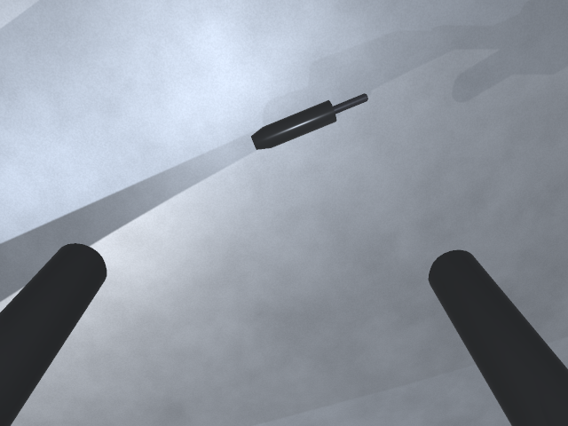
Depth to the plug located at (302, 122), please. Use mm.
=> 170
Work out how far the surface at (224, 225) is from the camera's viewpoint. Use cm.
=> 20
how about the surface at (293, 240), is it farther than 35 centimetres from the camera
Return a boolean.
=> False
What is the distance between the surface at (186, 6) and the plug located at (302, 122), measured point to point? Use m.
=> 0.07
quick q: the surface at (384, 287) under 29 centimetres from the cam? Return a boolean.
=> True
